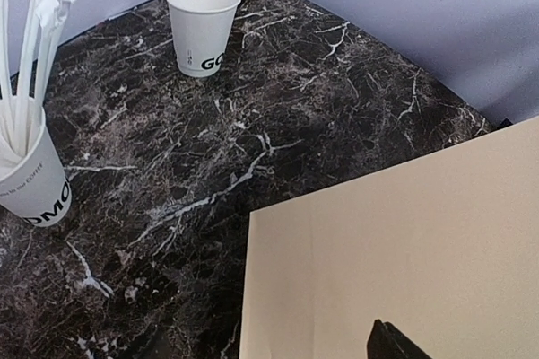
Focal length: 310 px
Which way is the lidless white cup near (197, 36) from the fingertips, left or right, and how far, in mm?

Left: 81mm

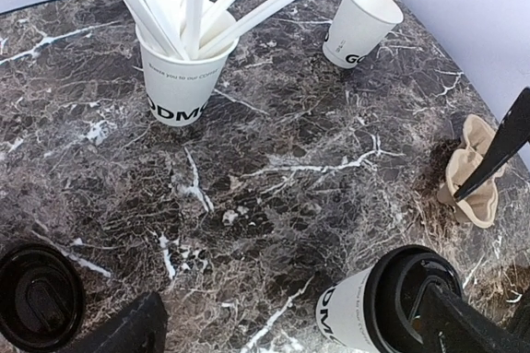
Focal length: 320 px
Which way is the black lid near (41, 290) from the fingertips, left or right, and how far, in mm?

Left: 204mm

